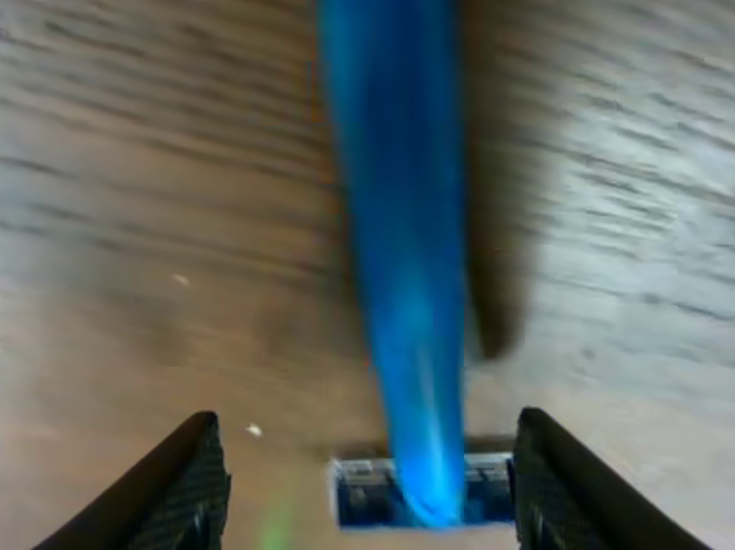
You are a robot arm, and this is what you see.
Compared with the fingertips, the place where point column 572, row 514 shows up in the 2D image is lower.
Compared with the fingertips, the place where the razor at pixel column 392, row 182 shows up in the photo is higher.
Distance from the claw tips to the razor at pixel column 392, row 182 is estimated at 2.0 inches.
